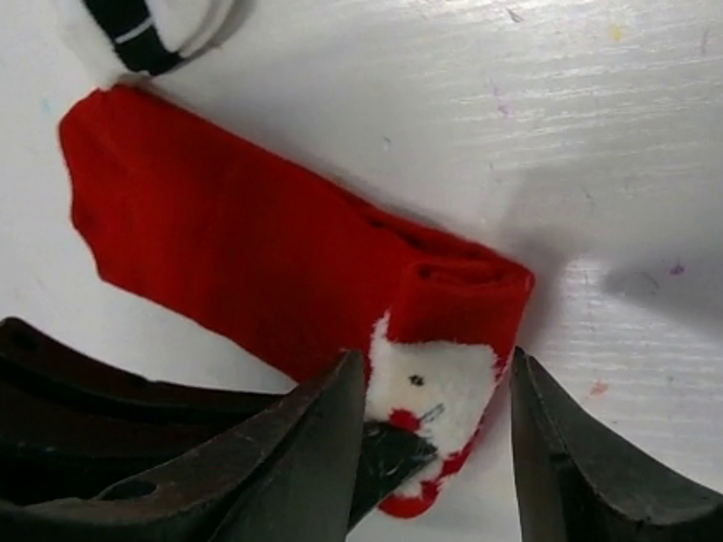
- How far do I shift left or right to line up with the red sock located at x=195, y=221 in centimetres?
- Looks like 8.0 centimetres left.
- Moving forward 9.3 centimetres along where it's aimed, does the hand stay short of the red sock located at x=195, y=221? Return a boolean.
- false
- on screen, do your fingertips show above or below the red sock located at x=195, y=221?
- In the photo, the fingertips are below the red sock located at x=195, y=221.
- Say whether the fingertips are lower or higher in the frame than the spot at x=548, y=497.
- In the frame, the fingertips appear higher than the spot at x=548, y=497.
